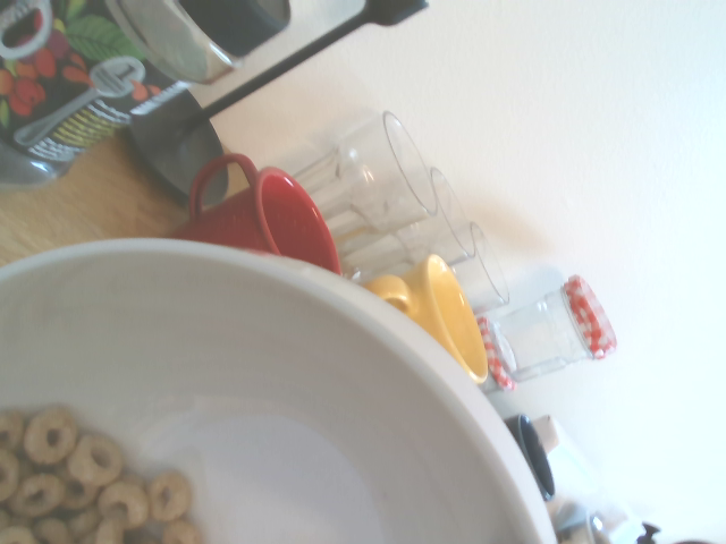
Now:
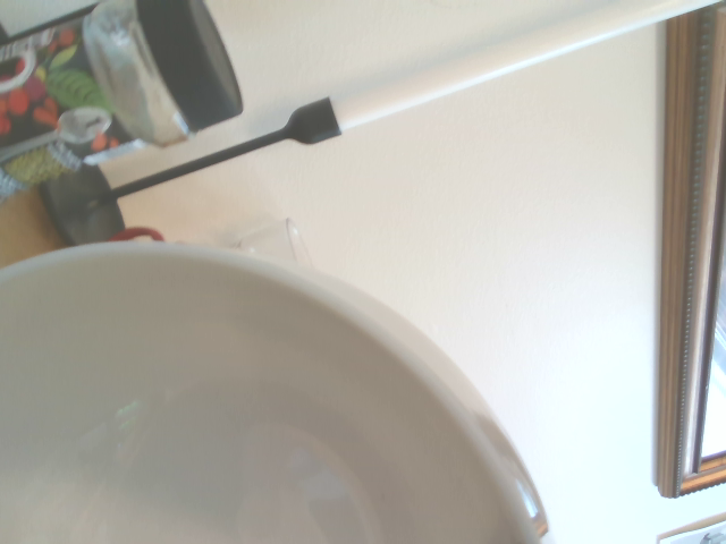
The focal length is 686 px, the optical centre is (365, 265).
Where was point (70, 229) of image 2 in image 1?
[160, 165]
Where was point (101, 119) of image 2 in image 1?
[134, 67]
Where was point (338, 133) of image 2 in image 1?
[423, 5]
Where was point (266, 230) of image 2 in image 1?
[364, 128]
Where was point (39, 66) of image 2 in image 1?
[56, 17]
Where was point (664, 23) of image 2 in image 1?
out of view
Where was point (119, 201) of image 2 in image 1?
[212, 120]
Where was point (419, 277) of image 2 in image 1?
[545, 150]
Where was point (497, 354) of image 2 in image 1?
[647, 221]
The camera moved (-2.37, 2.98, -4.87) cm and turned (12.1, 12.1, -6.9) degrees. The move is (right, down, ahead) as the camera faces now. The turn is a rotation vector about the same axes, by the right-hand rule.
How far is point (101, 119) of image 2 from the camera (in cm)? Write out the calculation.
Match in image 1: (134, 67)
Lens distortion: small
Without the rotation = (134, 67) rotated by (-12.1, -12.1, 6.9) degrees = (-9, 170)
Disparity in x = -9 − 101 = -110 px
Pixels from centre = -9 − 365 = -374 px
Depth = (focal length × move right − pixels from centre × move ahead) ÷ disparity = (686 × (-2.37) − (-374) × (-4.87)) ÷ (-110) = (-1625.82 − 1821.38) ÷ (-110) = -3447.2 ÷ (-110) = 31.3 cm
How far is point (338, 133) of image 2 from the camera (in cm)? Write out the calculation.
Match in image 1: (423, 5)
Lens distortion: small
Without the rotation = (423, 5) rotated by (-12.1, -12.1, 6.9) degrees = (299, 160)
Disparity in x = 299 − 338 = -39 px
Pixels from centre = 299 − 365 = -66 px
Depth = (focal length × move right − pixels from centre × move ahead) ÷ disparity = (686 × (-2.37) − (-66) × (-4.87)) ÷ (-39) = (-1625.82 − 321.42) ÷ (-39) = -1947.24 ÷ (-39) = 49.9 cm
